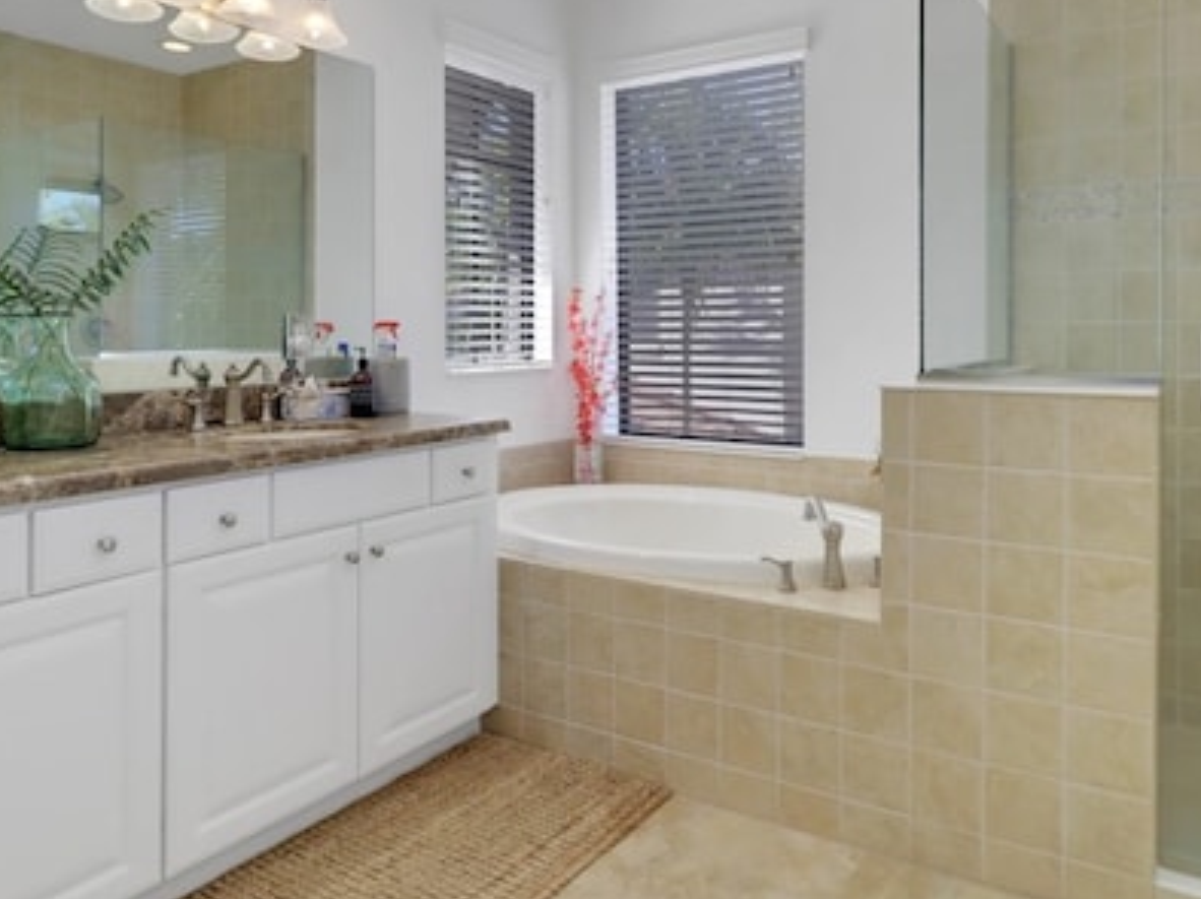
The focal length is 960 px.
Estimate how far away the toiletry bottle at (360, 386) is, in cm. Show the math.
Edges: (360, 354), (365, 418)
Actual size ≈ 19.1 cm
Size in the image = √((365 − 360)² + (418 − 354)²) = 64 px
Depth = focal length × actual size / size in the image = 960 × 19.1 / 64 = 286.5 cm
